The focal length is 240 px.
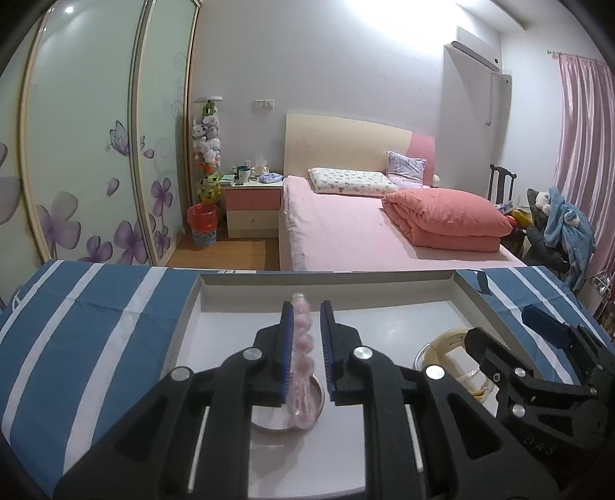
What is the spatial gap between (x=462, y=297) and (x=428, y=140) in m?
2.261

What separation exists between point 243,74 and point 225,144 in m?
0.664

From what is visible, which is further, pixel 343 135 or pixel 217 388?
pixel 343 135

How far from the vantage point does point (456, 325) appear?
233 millimetres

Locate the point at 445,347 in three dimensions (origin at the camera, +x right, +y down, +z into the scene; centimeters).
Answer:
(12.5, 8.7, 17.4)

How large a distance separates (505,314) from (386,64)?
7.607 feet

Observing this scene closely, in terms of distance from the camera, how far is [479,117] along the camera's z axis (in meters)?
1.876

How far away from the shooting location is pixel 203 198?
182.9 cm

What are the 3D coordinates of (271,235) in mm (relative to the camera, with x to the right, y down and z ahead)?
(-293, -125, 1918)

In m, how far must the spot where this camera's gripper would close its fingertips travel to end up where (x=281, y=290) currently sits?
0.123

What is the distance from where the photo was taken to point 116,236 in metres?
0.942

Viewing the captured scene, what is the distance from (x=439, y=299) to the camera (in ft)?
0.894

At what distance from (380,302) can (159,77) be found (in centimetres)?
179.3

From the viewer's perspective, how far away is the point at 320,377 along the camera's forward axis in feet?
0.589

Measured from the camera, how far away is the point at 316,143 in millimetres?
1874

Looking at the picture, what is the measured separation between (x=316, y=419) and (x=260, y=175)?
1.904 meters

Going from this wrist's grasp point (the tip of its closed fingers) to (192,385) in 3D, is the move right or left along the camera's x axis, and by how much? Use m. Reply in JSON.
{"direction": "left", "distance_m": 0.034}

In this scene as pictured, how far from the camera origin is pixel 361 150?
1.930 metres

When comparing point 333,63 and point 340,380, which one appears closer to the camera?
point 340,380

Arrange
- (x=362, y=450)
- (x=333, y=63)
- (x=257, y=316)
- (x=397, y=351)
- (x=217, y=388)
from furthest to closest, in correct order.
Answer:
(x=333, y=63) > (x=257, y=316) > (x=397, y=351) > (x=362, y=450) > (x=217, y=388)

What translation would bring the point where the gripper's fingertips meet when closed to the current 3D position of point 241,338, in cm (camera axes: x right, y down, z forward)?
(-6.2, 4.8, 7.7)

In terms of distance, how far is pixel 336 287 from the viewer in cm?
26.0

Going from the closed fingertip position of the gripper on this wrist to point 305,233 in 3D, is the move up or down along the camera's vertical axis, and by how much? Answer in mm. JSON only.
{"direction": "up", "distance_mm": 117}

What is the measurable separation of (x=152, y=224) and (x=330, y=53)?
6.533 feet

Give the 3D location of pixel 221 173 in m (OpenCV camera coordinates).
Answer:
(-0.773, -0.695, 1.953)

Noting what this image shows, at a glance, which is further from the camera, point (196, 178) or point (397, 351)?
point (196, 178)

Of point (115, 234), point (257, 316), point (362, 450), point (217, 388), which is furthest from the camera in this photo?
point (115, 234)
